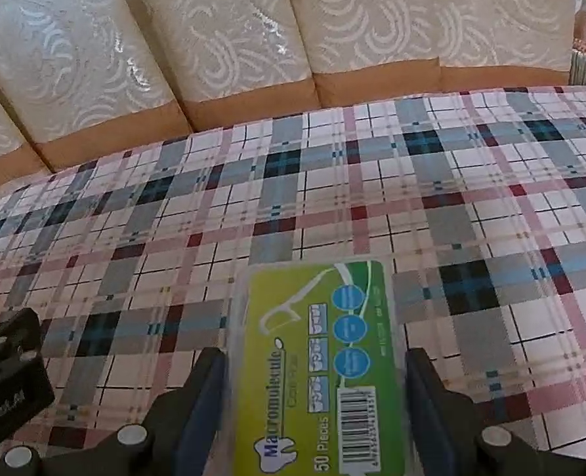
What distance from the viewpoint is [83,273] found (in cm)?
20.8

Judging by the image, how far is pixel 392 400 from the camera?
95mm

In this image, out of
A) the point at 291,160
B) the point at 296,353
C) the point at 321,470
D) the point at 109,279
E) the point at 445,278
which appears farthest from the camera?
the point at 291,160

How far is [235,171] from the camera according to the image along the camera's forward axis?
242 millimetres

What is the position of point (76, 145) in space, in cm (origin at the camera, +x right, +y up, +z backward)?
(-18.1, 7.8, -29.6)

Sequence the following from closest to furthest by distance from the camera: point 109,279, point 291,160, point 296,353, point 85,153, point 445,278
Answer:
point 296,353 → point 445,278 → point 109,279 → point 291,160 → point 85,153

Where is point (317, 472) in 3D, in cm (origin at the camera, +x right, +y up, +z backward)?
(0.5, -5.6, -8.5)

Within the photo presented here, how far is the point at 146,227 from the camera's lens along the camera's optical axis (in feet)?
0.733

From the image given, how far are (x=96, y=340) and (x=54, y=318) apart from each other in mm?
40

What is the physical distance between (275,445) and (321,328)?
36 millimetres

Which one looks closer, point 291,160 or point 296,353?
point 296,353

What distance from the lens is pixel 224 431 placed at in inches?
3.78

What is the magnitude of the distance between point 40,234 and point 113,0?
0.552 ft

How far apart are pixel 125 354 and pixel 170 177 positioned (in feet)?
0.430

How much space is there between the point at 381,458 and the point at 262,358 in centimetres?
4.3

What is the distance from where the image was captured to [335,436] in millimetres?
90

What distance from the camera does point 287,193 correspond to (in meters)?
0.217

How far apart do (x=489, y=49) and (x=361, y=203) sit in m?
0.159

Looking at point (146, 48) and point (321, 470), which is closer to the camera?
point (321, 470)

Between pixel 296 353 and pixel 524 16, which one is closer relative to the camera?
pixel 296 353

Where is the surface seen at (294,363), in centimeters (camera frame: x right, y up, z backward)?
(0.0, -3.4, -10.6)

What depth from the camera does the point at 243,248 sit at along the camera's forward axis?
0.194 m

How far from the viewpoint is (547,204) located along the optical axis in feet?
0.565
